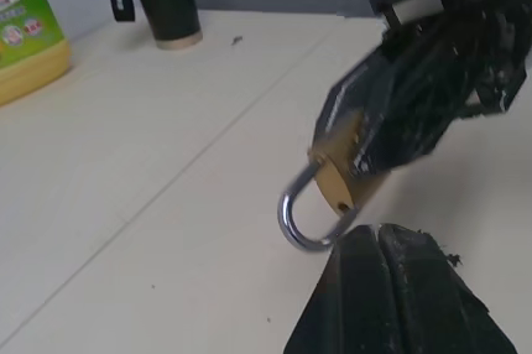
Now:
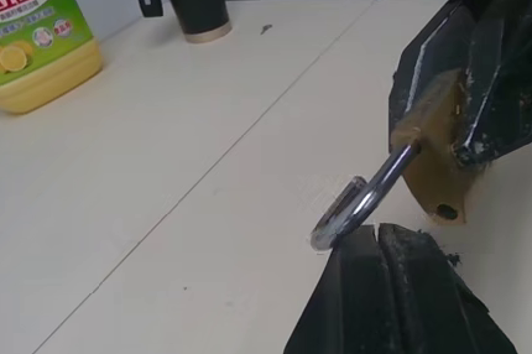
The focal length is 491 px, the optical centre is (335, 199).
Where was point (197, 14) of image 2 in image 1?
[169, 21]
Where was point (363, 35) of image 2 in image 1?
[327, 50]
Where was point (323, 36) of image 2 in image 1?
[290, 49]
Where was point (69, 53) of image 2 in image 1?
[39, 53]
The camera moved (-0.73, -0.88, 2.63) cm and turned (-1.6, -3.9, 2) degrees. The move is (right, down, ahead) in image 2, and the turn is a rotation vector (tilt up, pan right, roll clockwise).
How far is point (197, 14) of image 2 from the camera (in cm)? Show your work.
Same point in image 1: (169, 21)
Lens distortion: small
Without the rotation = (169, 21) rotated by (1.6, 3.9, -2) degrees = (198, 15)
Shift in x = 198 - 197 = 1 px, too small to triangulate
Depth by eye ≈ 62.7 cm
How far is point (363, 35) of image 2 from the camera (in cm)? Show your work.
Same point in image 1: (327, 50)
Lens distortion: small
Without the rotation = (327, 50) rotated by (1.6, 3.9, -2) degrees = (355, 35)
Shift in x = 355 - 363 = -8 px, too small to triangulate
Depth by eye ≈ 54.9 cm
